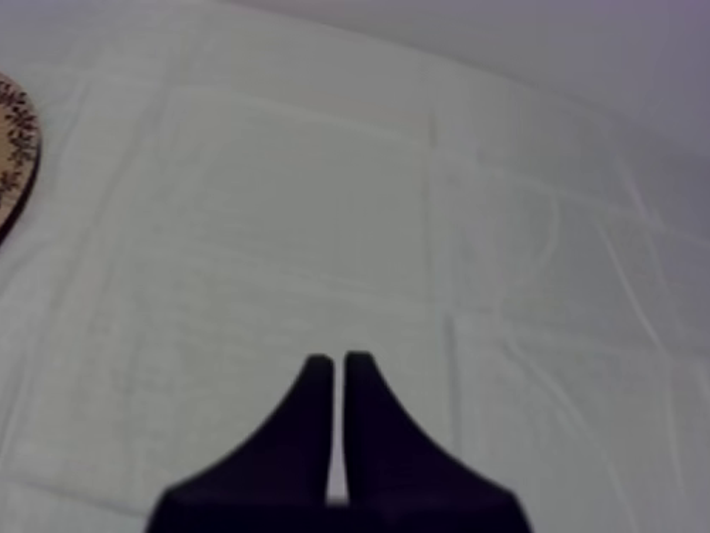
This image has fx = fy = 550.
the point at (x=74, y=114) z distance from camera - 395mm.
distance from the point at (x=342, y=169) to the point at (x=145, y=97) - 181mm.
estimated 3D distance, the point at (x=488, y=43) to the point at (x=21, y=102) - 495mm.
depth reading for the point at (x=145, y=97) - 426mm.
